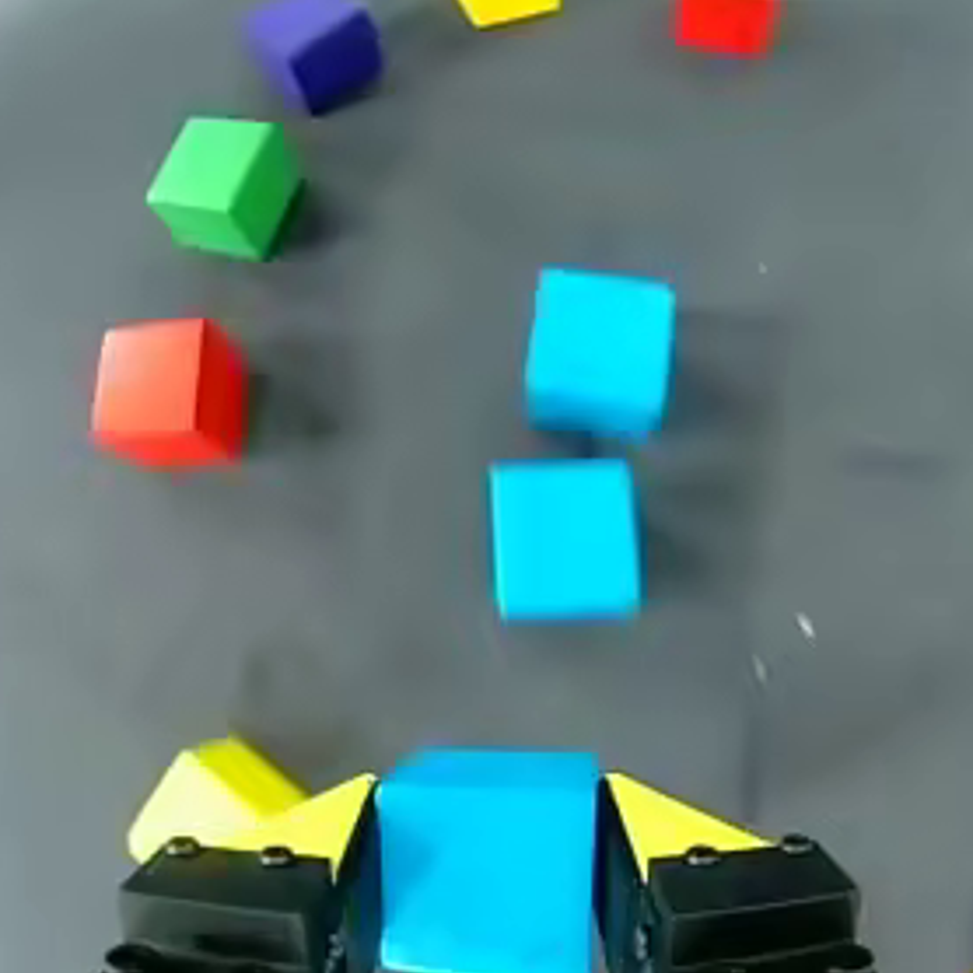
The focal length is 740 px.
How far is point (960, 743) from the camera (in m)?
0.17
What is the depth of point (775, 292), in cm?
19.4
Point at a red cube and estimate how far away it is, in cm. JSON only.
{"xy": [169, 376], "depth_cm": 16.4}
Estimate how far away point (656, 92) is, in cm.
20.6
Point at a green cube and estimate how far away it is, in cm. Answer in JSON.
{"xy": [225, 183], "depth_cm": 17.2}
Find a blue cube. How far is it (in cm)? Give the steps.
Pixel: (600, 365)
Edge pixels: (528, 345), (671, 363)
Apparent size = √((671 - 528)² + (363 - 345)²) = 144 px
Physical size ≈ 3.2 cm
Depth = focal length × physical size / apparent size = 740 × 3.2 / 144 = 16.4 cm
